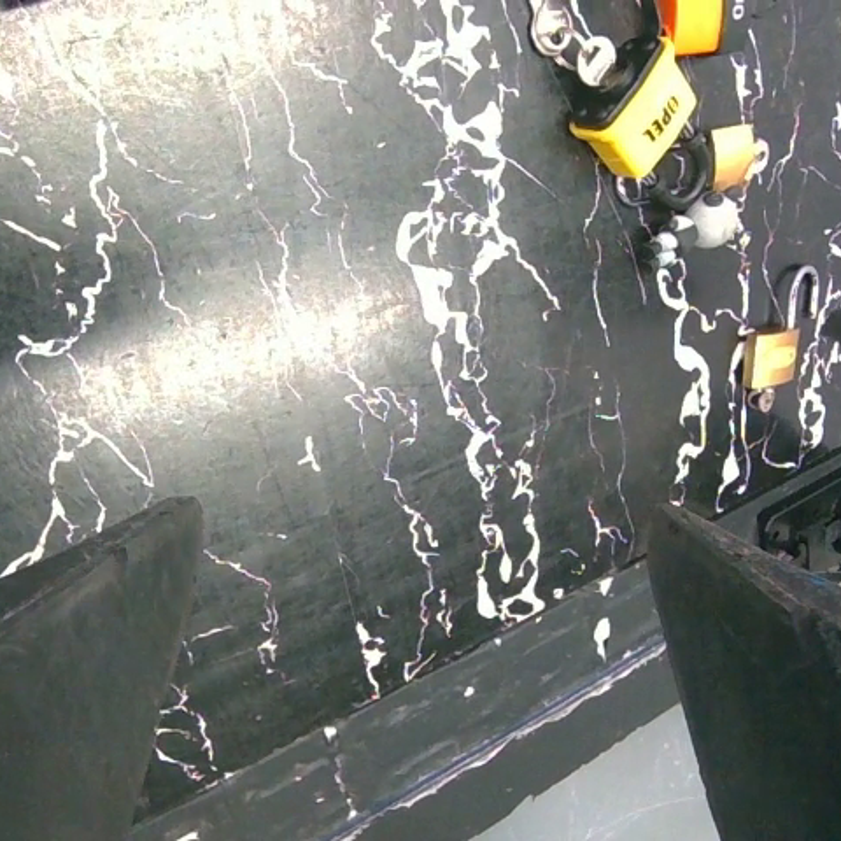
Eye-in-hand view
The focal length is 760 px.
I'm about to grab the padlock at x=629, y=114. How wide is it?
47mm

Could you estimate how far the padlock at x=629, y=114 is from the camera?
309mm

